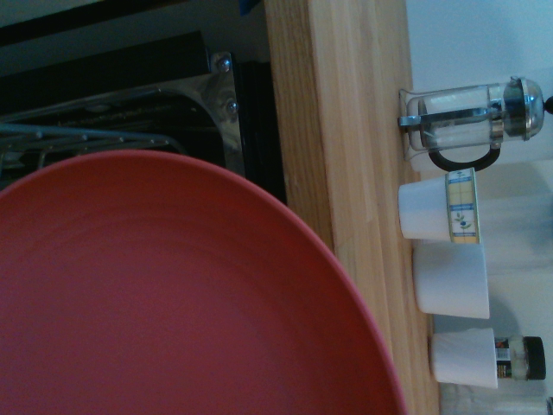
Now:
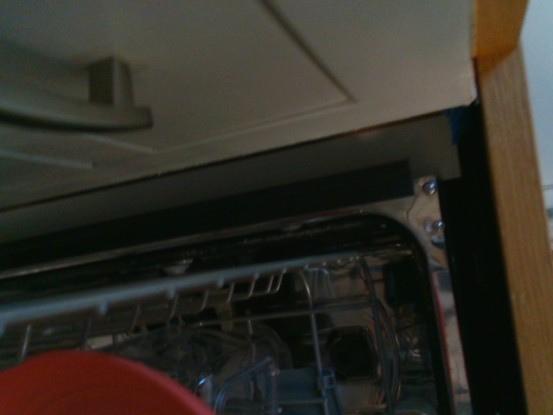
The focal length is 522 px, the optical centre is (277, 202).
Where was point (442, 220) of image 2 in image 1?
[236, 102]
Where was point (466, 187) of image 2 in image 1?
[262, 65]
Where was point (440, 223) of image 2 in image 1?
[234, 104]
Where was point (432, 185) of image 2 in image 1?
[227, 62]
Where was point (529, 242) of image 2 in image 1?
[301, 121]
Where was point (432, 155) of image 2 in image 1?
[230, 28]
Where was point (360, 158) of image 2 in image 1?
[158, 31]
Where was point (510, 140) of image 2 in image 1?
[286, 7]
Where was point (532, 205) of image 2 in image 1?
[305, 80]
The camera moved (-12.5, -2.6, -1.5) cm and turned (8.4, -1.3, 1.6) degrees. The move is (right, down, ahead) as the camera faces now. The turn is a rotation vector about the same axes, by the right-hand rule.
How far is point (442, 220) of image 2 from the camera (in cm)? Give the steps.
In image 1: (236, 102)
Lens distortion: small
Without the rotation = (236, 102) rotated by (-8.4, 1.3, -1.6) degrees = (247, 181)
Shift in x = 247 − 442 = -195 px
Pixels from centre = 247 − 277 = -30 px
Depth = (focal length × move right − pixels from centre × move ahead) ÷ shift = (522 × (-12.5) − (-30) × (-1.5)) ÷ (-195) = (-6525 − 45) ÷ (-195) = -6570 ÷ (-195) = 33.7 cm
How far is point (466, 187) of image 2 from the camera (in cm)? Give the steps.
In image 1: (262, 65)
Lens distortion: small
Without the rotation = (262, 65) rotated by (-8.4, 1.3, -1.6) degrees = (271, 145)
Shift in x = 271 − 466 = -195 px
Pixels from centre = 271 − 277 = -6 px
Depth = (focal length × move right − pixels from centre × move ahead) ÷ shift = (522 × (-12.5) − (-6) × (-1.5)) ÷ (-195) = (-6525 − 9) ÷ (-195) = -6534 ÷ (-195) = 33.5 cm
